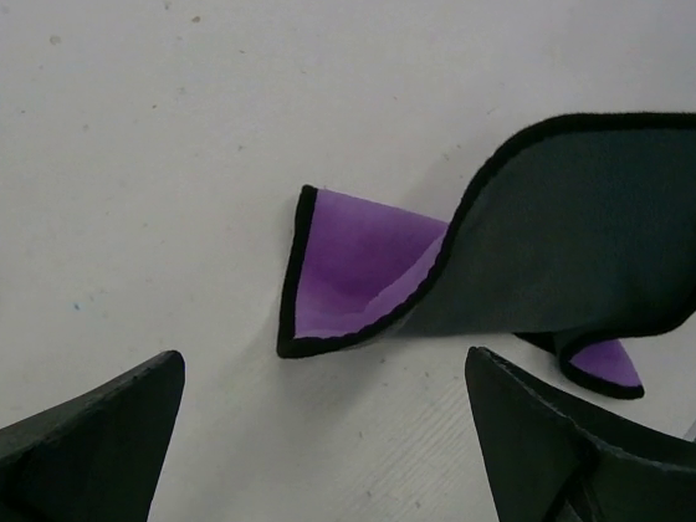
Question: Distance from camera: which is greater, pixel <398, 221> or pixel <664, 265>? Tell me briefly.
Answer: In this photo, of pixel <398, 221> and pixel <664, 265>, the more distant one is pixel <398, 221>.

Question: Compared with pixel <283, 168>, is pixel <383, 501> farther from the camera?
Answer: no

Question: Which one is more in the foreground, pixel <364, 518> or pixel <131, 216>? Tell me briefly.
Answer: Checking pixel <364, 518> against pixel <131, 216>, the one with less depth is pixel <364, 518>.

